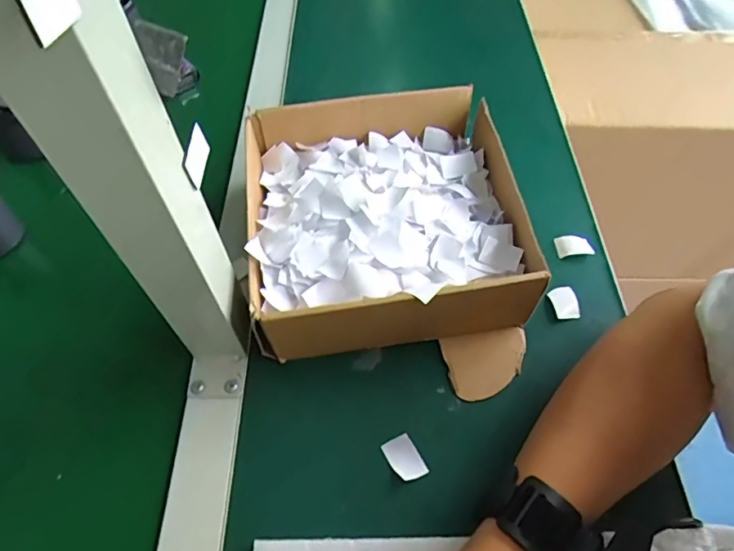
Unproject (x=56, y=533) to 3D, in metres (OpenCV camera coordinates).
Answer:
(-0.207, 0.172, 0.330)

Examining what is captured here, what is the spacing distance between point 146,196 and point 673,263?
893 millimetres

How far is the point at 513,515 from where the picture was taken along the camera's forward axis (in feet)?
0.873

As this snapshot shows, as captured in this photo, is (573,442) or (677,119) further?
(677,119)

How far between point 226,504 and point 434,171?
0.302 metres

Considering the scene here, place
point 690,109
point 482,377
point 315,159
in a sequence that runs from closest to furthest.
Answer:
point 482,377 → point 315,159 → point 690,109

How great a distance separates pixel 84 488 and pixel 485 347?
0.307m

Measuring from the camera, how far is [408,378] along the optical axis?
0.370 metres

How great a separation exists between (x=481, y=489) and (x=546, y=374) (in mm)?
101

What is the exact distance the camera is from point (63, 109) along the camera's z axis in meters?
0.186

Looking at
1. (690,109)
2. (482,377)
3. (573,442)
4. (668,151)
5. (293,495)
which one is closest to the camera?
(573,442)

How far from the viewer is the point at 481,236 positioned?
1.251ft

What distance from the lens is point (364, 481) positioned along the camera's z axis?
1.079 ft

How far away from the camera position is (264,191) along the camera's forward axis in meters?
0.415

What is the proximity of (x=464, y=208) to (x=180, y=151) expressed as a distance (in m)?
0.220

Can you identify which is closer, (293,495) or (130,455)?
(293,495)

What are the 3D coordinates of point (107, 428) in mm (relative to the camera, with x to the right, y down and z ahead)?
(-198, 117, 377)

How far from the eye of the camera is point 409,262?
1.148ft

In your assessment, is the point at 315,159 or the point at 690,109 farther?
the point at 690,109

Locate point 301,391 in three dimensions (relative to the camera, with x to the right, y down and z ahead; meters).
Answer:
(-0.048, 0.085, 0.363)

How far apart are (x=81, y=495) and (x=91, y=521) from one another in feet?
0.062

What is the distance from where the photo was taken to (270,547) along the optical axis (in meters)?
0.300

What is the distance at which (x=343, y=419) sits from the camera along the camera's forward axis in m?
0.352
